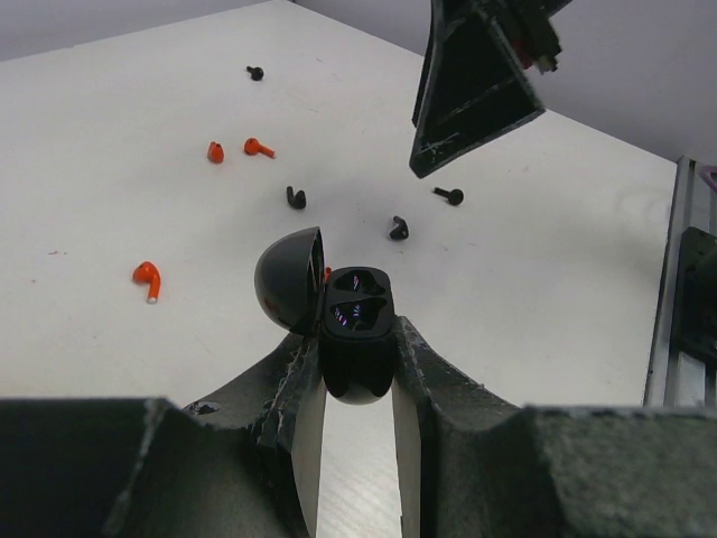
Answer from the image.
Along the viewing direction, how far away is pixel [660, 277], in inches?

Somewhere near 16.7 in.

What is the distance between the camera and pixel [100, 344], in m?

The camera is 0.274 m from pixel [100, 344].

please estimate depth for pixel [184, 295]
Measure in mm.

Its depth is about 310 mm.

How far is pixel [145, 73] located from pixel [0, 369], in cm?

Best guess: 39.1 cm.

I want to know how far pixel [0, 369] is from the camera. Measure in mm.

Depth: 253 mm.

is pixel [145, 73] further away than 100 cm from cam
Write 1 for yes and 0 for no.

0

